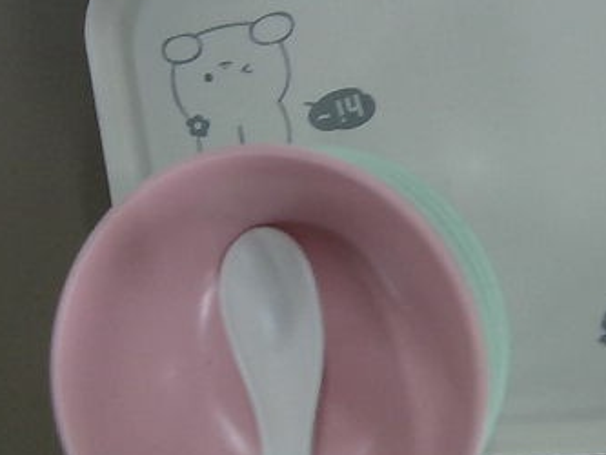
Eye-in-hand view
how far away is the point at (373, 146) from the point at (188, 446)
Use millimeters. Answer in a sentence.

The distance from the point at (188, 446) to the point at (373, 146) is 133 mm.

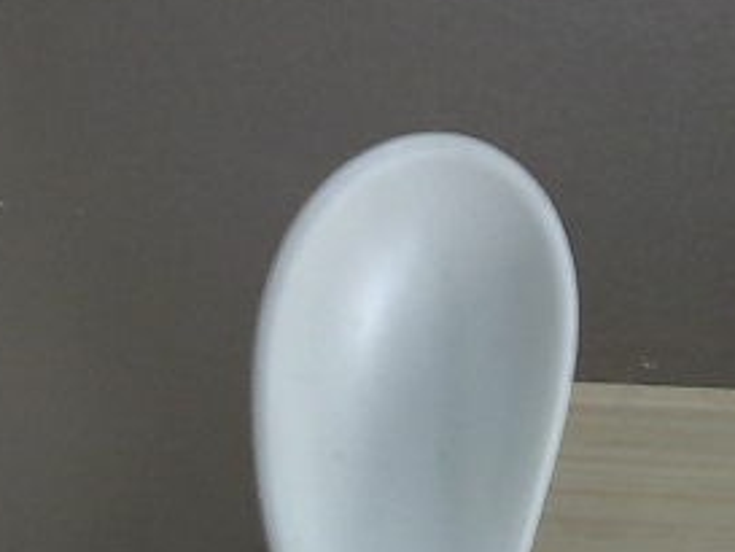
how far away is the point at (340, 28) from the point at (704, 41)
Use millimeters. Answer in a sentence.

The distance from the point at (704, 41) to the point at (340, 28) is 77 mm.

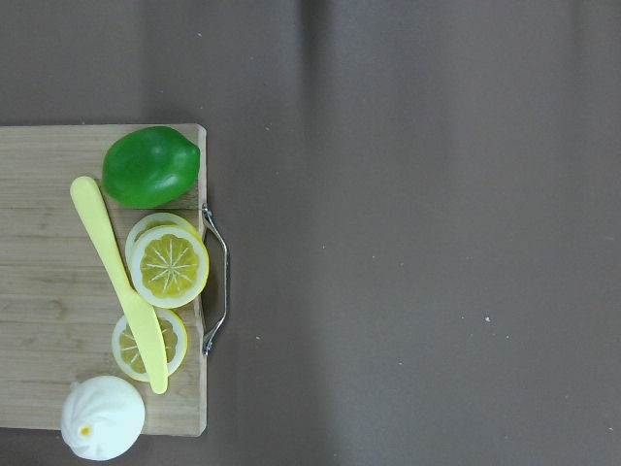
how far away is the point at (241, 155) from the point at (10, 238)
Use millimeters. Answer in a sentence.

The distance from the point at (10, 238) to the point at (241, 155) is 192 mm.

